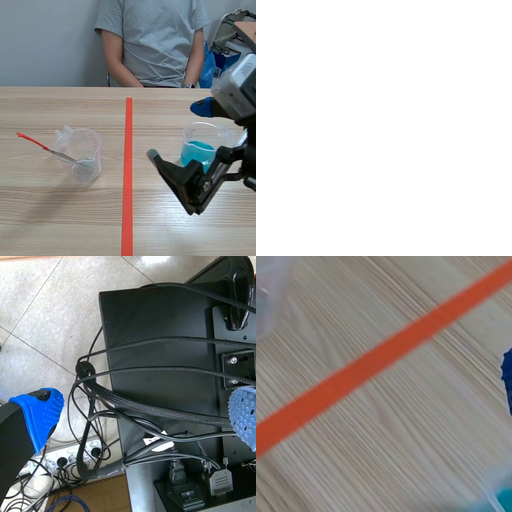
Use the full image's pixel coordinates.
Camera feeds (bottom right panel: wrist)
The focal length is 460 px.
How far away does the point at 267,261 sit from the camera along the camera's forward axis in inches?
15.20

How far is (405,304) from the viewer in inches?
15.64

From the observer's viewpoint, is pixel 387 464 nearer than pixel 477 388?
Yes

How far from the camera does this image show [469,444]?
1.128 feet

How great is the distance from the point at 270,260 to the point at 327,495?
0.21 metres

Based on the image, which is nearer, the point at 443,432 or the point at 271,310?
the point at 271,310

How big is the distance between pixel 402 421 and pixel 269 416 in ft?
0.31

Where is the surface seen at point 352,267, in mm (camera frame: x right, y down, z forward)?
(-28, -105, 405)

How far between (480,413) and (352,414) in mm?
101

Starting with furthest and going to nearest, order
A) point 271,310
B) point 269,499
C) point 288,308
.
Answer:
1. point 288,308
2. point 271,310
3. point 269,499

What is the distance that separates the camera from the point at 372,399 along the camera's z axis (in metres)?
0.34

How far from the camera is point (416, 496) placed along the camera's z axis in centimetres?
31.5

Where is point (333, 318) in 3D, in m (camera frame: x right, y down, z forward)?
(-0.041, -0.054, 0.371)

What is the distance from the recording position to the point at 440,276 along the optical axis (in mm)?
424

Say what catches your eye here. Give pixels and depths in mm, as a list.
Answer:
- tape (275, 429): 313 mm

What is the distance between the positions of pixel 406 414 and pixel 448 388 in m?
0.04

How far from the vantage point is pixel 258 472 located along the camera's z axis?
0.30m

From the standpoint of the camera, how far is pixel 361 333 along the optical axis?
0.37 m
